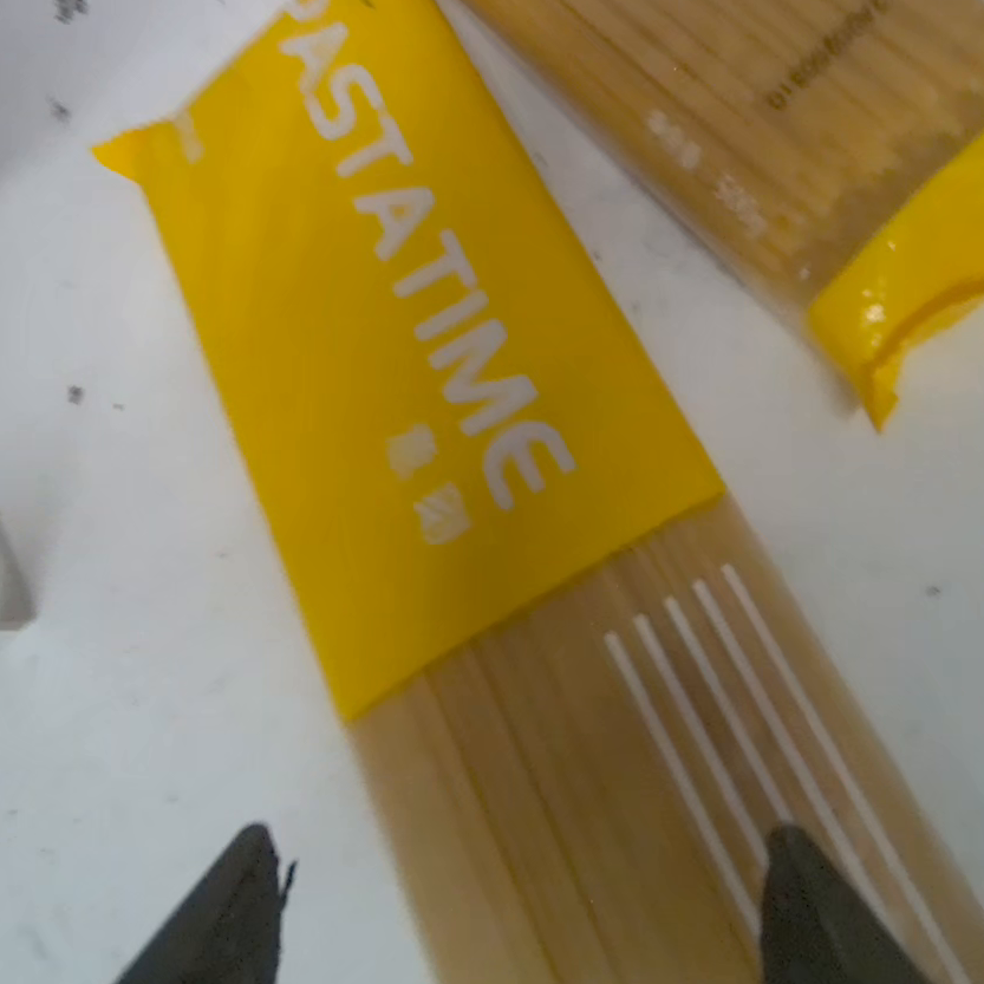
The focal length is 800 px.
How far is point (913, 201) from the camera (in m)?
0.137
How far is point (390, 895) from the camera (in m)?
0.158
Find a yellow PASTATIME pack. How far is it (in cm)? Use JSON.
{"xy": [460, 424], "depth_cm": 14.6}
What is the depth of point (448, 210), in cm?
15.8
